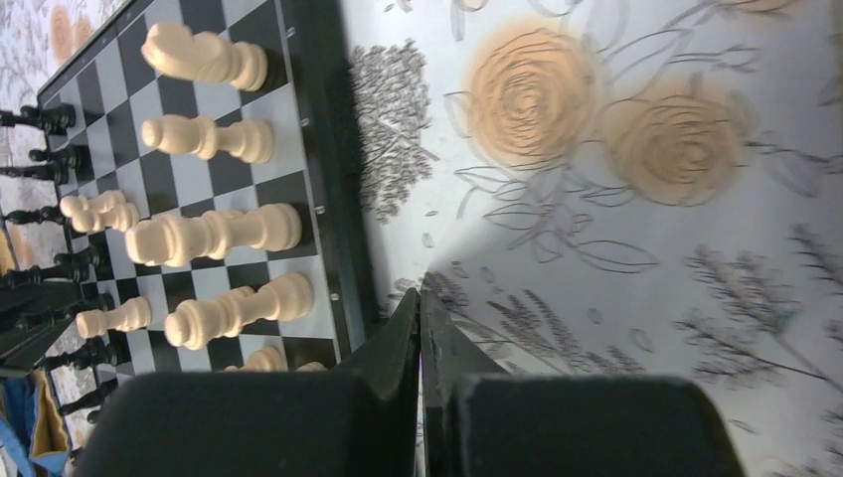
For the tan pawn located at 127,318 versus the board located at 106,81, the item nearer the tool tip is the tan pawn.
